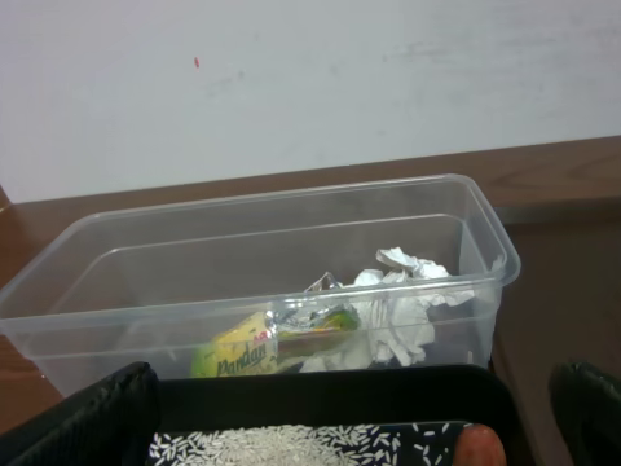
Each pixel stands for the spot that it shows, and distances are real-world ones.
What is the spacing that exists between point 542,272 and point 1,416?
1.426ft

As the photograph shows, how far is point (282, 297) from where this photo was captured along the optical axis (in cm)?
23.0

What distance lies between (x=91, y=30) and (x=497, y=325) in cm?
59.2

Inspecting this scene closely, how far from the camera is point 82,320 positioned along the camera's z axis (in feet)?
0.81

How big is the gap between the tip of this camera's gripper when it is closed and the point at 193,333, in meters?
0.17

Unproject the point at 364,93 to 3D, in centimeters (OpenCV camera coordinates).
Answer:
(7.4, -18.8, 56.5)

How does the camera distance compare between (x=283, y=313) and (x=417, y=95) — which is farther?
(x=417, y=95)

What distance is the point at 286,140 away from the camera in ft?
2.00

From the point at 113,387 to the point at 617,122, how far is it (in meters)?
0.69

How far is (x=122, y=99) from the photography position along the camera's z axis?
1.978ft

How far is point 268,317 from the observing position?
0.776ft

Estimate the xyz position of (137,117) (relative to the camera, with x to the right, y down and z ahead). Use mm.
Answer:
(-240, -162, 614)

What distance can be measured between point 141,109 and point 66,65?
10.4 centimetres

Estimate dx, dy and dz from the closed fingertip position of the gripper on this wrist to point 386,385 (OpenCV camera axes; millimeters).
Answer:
(36, 56, 151)

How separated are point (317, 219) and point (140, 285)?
173 mm

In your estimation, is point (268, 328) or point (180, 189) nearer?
point (268, 328)

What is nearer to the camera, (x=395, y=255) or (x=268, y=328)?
(x=268, y=328)

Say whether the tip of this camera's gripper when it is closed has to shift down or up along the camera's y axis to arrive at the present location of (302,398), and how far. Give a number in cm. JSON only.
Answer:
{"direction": "down", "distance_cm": 6.7}

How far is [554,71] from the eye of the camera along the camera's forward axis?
524 millimetres

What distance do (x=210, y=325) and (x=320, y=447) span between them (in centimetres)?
9.9

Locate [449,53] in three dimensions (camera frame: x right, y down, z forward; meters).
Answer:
(0.180, -0.232, 0.527)

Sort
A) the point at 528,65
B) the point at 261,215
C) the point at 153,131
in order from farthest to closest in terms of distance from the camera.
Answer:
the point at 153,131, the point at 528,65, the point at 261,215

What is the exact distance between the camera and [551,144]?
0.57 m

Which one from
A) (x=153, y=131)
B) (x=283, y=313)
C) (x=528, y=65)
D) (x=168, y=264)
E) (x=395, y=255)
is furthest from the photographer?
(x=153, y=131)

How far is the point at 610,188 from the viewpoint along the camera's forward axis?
1.460 feet

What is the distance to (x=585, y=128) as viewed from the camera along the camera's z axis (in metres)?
0.56

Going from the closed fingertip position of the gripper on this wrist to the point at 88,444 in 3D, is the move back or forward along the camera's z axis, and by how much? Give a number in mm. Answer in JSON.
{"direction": "back", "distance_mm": 19}
